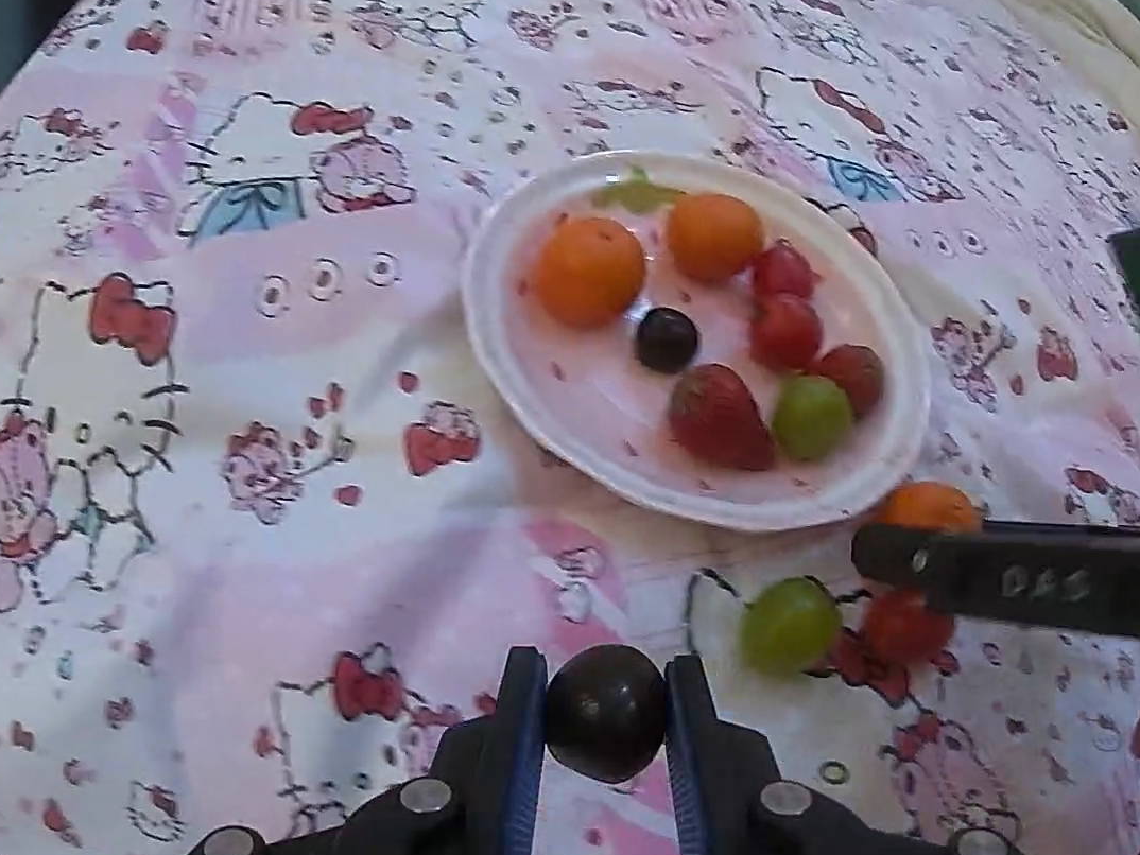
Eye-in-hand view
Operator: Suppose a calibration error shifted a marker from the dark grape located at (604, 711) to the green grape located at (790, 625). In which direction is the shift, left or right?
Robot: right
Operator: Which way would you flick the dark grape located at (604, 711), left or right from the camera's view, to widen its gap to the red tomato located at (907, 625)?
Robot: left
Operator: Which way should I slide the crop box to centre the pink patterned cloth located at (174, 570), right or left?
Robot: left
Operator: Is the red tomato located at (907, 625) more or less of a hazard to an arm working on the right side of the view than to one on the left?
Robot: more
